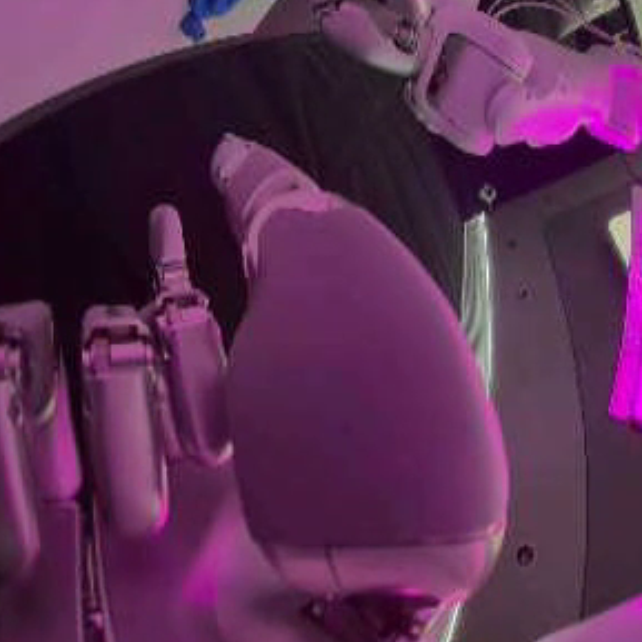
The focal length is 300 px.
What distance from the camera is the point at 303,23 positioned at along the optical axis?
1.461 ft

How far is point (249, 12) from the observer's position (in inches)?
10.89

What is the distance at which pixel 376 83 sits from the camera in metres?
1.630

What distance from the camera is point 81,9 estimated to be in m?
0.099

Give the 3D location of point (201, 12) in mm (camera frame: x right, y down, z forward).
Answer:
(-93, -217, 188)

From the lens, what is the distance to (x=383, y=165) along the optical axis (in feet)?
4.693

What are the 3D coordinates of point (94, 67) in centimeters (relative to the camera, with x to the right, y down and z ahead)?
(-17.2, -16.2, 15.3)

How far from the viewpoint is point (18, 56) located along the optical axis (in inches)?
3.25

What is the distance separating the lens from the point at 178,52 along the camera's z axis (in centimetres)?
23.9

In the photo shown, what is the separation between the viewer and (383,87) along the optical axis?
1706mm

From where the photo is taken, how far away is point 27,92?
109mm
